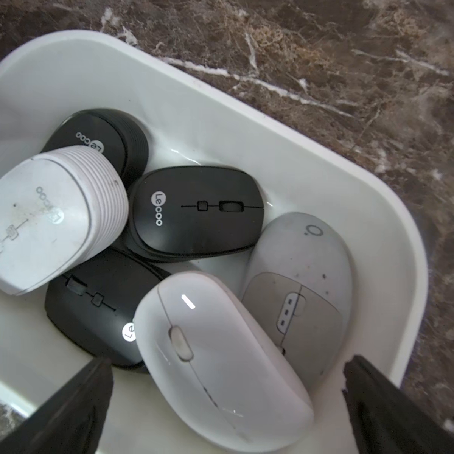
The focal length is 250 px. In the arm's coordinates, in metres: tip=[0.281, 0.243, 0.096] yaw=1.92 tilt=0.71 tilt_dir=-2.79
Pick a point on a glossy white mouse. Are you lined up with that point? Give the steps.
Glossy white mouse: at (208, 354)
Spot straight below the gripper: (225, 359)
Error right in the image ≈ -0.008 m
Error up in the image ≈ 0.002 m
Image right, in the arm's axes = (cos(yaw), sin(yaw)) = (cos(1.92), sin(1.92)) = (-0.342, 0.940)
Image up, in the arm's axes = (-sin(yaw), cos(yaw)) = (-0.940, -0.342)
Move = error right × image right + error up × image up = -0.008 × (-0.342, 0.940) + 0.002 × (-0.940, -0.342) = (0.001, -0.008) m
Goal = tip + move = (0.281, 0.243) + (0.001, -0.008) = (0.282, 0.235) m
Length of the move = √(0.001² + (-0.008)²) = 0.008 m
Lined up (within 0.02 m)? 0.008 < 0.02, so yes
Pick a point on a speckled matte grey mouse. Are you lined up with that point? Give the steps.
Speckled matte grey mouse: at (299, 275)
Spot straight below the gripper: (225, 359)
Error right in the image ≈ 0.042 m
Error up in the image ≈ 0.038 m
Image right, in the arm's axes = (cos(yaw), sin(yaw)) = (cos(1.92), sin(1.92)) = (-0.342, 0.940)
Image up, in the arm's axes = (-sin(yaw), cos(yaw)) = (-0.940, -0.342)
Move = error right × image right + error up × image up = 0.042 × (-0.342, 0.940) + 0.038 × (-0.940, -0.342) = (-0.050, 0.026) m
Goal = tip + move = (0.281, 0.243) + (-0.050, 0.026) = (0.231, 0.269) m
Length of the move = √((-0.050)² + 0.026²) = 0.056 m
Lined up (within 0.02 m)? 0.056 ≥ 0.02, so no
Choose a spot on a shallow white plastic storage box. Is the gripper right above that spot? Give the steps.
Shallow white plastic storage box: at (83, 67)
Spot straight below the gripper: (225, 359)
Error right in the image ≈ -0.092 m
Error up in the image ≈ 0.157 m
Image right, in the arm's axes = (cos(yaw), sin(yaw)) = (cos(1.92), sin(1.92)) = (-0.342, 0.940)
Image up, in the arm's axes = (-sin(yaw), cos(yaw)) = (-0.940, -0.342)
Move = error right × image right + error up × image up = -0.092 × (-0.342, 0.940) + 0.157 × (-0.940, -0.342) = (-0.116, -0.140) m
Goal = tip + move = (0.281, 0.243) + (-0.116, -0.140) = (0.165, 0.103) m
Length of the move = √((-0.116)² + (-0.140)²) = 0.182 m
Lined up (within 0.02 m)? 0.182 ≥ 0.02, so no
